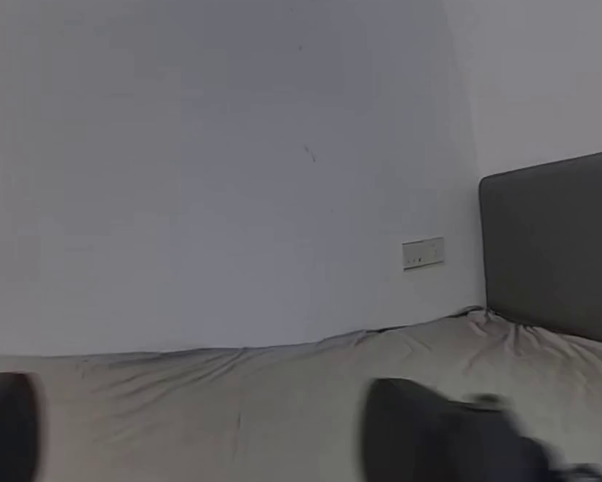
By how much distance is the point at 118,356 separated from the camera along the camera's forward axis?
128.1 cm

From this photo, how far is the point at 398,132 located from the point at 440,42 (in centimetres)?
43.5

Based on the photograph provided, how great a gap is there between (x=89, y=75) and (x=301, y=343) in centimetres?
120.8

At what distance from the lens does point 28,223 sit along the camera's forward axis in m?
1.22

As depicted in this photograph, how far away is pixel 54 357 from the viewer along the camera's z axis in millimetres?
1230

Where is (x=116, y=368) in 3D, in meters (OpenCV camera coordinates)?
(-0.555, 0.416, 1.174)

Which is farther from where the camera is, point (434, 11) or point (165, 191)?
point (434, 11)

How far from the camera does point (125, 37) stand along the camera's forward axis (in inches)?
49.62

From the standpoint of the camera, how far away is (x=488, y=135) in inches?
56.55

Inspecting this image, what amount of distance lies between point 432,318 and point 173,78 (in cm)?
127.4

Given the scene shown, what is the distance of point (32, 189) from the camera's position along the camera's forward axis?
121.9 centimetres

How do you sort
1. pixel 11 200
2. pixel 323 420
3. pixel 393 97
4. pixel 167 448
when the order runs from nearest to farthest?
1. pixel 167 448
2. pixel 323 420
3. pixel 11 200
4. pixel 393 97

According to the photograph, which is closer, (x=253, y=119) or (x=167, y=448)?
(x=167, y=448)

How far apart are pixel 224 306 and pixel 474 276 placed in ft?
3.08

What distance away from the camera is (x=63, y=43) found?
3.982 feet

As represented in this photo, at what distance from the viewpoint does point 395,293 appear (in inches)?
58.23

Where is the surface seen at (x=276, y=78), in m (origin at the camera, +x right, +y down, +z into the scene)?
(-0.070, -0.561, 1.370)

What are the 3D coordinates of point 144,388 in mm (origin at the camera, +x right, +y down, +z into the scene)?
(-406, 413, 1033)

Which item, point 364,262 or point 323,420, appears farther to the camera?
point 364,262

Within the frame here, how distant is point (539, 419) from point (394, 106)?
3.690ft

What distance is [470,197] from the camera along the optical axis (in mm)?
1521

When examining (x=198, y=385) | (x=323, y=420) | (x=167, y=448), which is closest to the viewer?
(x=167, y=448)

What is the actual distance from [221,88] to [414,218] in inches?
32.37
